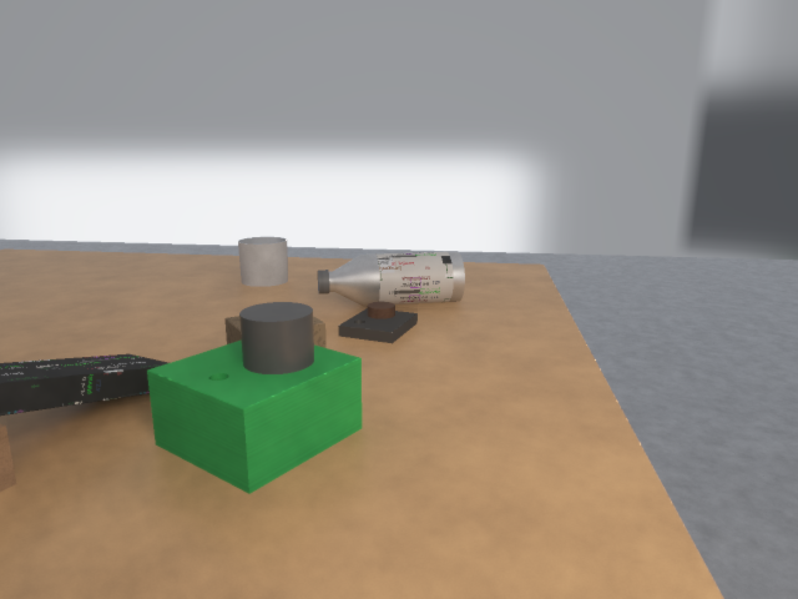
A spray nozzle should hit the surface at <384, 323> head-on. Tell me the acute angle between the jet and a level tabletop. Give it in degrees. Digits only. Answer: 88
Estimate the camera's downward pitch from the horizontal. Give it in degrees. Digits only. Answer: 15
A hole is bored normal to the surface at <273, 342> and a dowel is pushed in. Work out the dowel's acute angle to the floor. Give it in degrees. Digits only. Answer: 0
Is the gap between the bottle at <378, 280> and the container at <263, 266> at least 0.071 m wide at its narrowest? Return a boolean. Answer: True
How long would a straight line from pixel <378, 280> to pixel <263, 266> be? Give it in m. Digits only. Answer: 0.212
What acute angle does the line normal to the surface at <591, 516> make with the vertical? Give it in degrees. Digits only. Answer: 0
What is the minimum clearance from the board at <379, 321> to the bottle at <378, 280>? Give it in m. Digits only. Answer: 0.027
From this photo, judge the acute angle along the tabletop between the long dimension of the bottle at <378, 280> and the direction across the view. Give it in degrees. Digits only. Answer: 11
